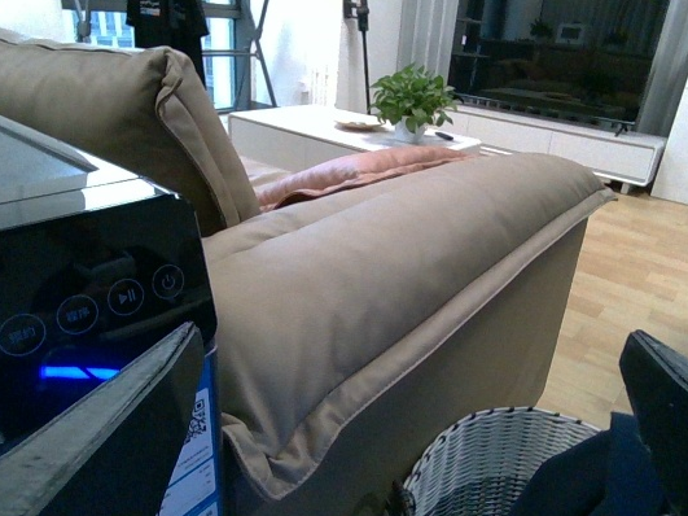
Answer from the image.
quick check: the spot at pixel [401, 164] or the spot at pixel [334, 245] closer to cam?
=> the spot at pixel [334, 245]
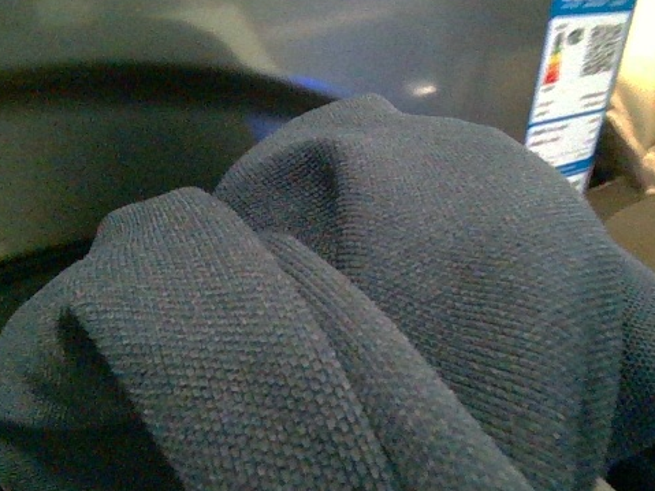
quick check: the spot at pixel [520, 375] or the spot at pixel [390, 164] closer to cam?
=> the spot at pixel [520, 375]
